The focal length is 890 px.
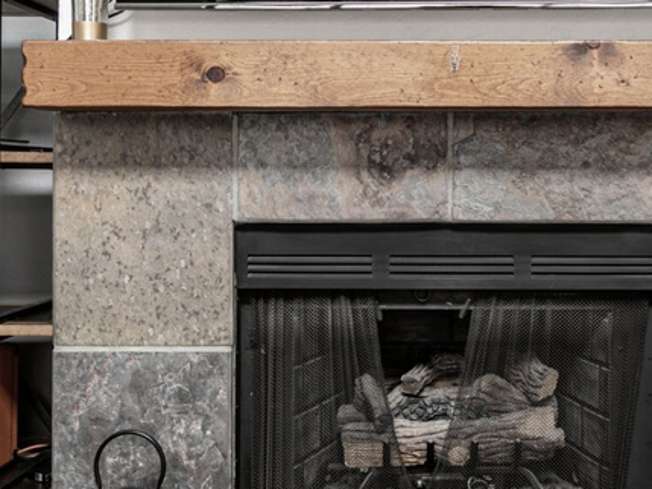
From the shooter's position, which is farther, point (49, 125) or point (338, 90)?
point (49, 125)

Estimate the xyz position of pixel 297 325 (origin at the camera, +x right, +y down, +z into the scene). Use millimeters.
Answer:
(-53, 164, 1837)

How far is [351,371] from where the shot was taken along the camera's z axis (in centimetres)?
184

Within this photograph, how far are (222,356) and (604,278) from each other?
0.77 meters

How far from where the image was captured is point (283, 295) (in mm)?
1842

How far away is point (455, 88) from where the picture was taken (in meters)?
1.61

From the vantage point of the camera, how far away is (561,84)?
5.20 ft

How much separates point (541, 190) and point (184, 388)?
2.64 feet

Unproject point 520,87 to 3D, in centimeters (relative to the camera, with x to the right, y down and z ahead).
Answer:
(36, -29, 159)

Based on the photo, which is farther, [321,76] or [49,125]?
[49,125]

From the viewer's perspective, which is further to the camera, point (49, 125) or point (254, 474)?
point (49, 125)

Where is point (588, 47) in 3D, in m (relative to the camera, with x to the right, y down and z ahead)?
(0.48, -0.36, 1.57)

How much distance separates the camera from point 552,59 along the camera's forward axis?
1.58 meters

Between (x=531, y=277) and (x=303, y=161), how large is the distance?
51cm

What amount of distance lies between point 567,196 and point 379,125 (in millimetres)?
400

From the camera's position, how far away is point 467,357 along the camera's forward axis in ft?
5.93

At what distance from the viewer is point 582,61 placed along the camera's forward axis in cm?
157

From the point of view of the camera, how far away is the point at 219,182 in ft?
5.93

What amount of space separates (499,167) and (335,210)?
0.34m

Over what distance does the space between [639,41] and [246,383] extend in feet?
3.33

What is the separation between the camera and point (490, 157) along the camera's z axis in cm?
174
